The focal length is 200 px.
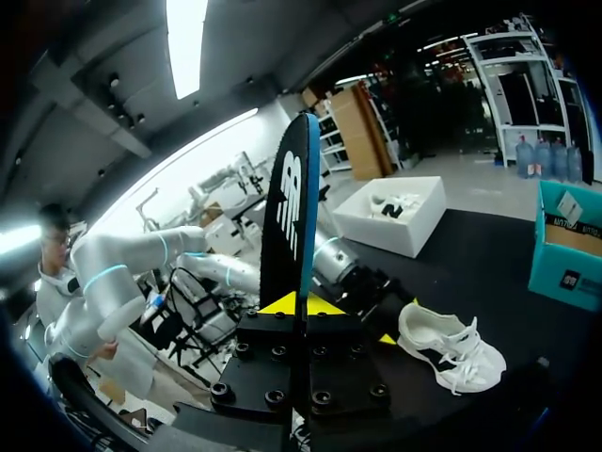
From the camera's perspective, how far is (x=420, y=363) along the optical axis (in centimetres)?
28.6

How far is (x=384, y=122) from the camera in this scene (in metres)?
2.957

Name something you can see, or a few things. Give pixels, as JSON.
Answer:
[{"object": "ceiling strip light", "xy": [185, 37]}]

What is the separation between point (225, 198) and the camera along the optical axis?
416.9cm

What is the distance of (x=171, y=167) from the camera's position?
12.470ft

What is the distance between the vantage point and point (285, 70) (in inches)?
152.99

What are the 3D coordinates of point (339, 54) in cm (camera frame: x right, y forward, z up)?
(76.7, 293.8, 339.4)

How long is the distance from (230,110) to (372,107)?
10.718 ft

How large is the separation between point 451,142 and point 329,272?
4380mm

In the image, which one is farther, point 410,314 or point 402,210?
point 402,210

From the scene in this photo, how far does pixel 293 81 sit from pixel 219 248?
4.213 m

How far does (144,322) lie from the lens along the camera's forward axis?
121.7cm

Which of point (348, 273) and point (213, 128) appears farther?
point (213, 128)

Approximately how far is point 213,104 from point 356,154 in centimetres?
357.2

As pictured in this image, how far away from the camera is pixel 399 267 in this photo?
0.573 meters

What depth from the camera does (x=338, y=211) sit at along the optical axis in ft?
2.784

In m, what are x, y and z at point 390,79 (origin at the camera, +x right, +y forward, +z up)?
(1.620, 2.664, 2.564)

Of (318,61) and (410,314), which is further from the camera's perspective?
(318,61)
